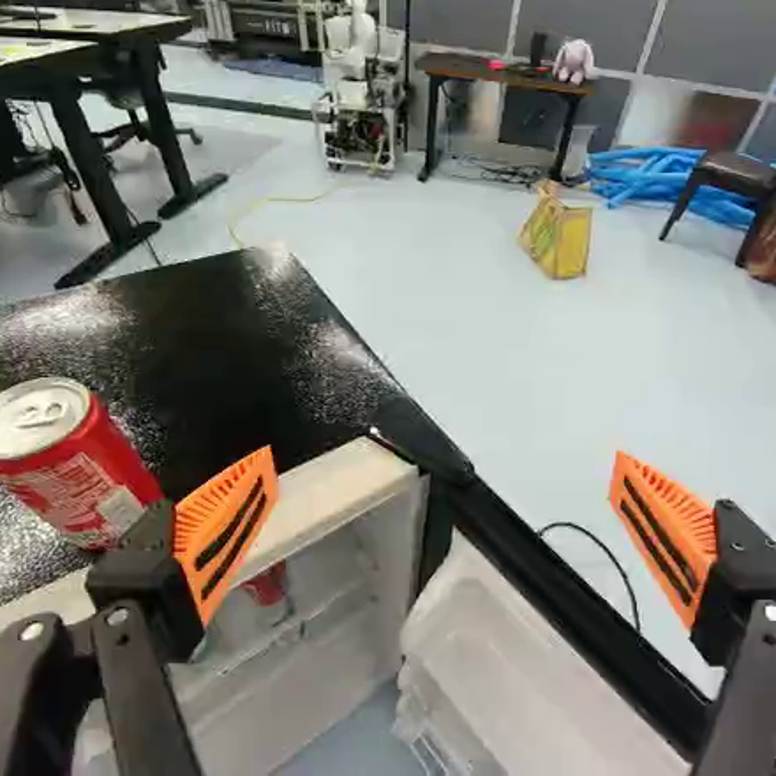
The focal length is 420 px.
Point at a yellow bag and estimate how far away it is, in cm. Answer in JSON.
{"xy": [554, 237], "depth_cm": 204.4}
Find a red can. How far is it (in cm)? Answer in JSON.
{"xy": [44, 436], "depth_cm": 20.7}
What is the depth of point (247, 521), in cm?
15.4
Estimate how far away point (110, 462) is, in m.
0.24
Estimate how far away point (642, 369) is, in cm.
167.9
